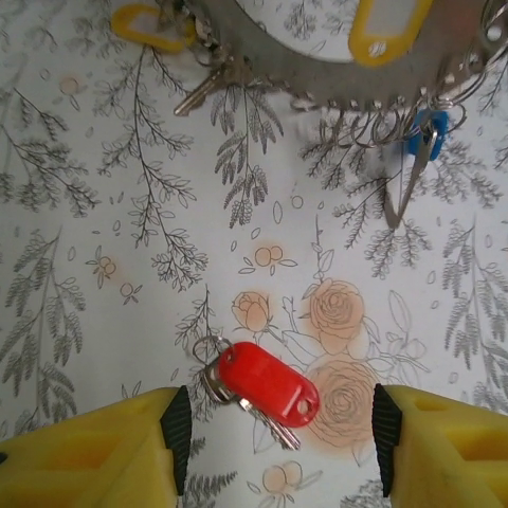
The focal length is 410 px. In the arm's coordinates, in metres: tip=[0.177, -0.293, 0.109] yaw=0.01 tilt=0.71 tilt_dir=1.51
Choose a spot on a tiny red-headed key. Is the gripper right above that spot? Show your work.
Tiny red-headed key: at (251, 370)
Going straight down, the gripper lands at: (269, 385)
Error right in the picture ~ -0.008 m
Error up in the picture ~ 0.006 m
Picture right, in the arm's axes = (cos(yaw), sin(yaw)) = (cos(0.01), sin(0.01)) = (1.000, 0.010)
Picture up, in the arm's axes = (-sin(yaw), cos(yaw)) = (-0.010, 1.000)
Move = error right * picture right + error up * picture up = -0.008 * (1.000, 0.010) + 0.006 * (-0.010, 1.000) = (-0.008, 0.006) m
Goal = tip + move = (0.177, -0.293) + (-0.008, 0.006) = (0.169, -0.287) m
Length of the move = sqrt((-0.008)**2 + 0.006**2) = 0.010 m
Lined up (within 0.02 m)? 0.010 < 0.02, so yes
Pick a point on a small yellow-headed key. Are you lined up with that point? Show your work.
Small yellow-headed key: at (387, 25)
Going straight down, the gripper lands at: (269, 385)
Error right in the picture ~ 0.036 m
Error up in the picture ~ 0.113 m
Picture right, in the arm's axes = (cos(yaw), sin(yaw)) = (cos(0.01), sin(0.01)) = (1.000, 0.010)
Picture up, in the arm's axes = (-sin(yaw), cos(yaw)) = (-0.010, 1.000)
Move = error right * picture right + error up * picture up = 0.036 * (1.000, 0.010) + 0.113 * (-0.010, 1.000) = (0.035, 0.113) m
Goal = tip + move = (0.177, -0.293) + (0.035, 0.113) = (0.212, -0.180) m
Length of the move = sqrt(0.035**2 + 0.113**2) = 0.118 m
Lined up (within 0.02 m)? 0.118 >= 0.02, so no
